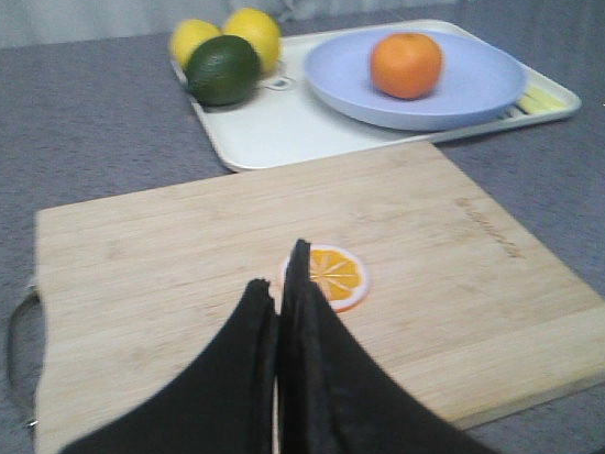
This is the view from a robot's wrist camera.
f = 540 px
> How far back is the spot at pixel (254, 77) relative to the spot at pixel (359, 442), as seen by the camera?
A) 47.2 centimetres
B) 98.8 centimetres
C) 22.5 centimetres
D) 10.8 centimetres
A) 47.2 centimetres
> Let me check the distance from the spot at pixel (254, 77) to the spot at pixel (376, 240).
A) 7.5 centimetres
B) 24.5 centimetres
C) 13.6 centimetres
B) 24.5 centimetres
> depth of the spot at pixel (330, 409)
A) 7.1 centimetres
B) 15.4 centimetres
A) 7.1 centimetres
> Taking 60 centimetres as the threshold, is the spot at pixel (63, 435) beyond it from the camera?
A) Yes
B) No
B) No
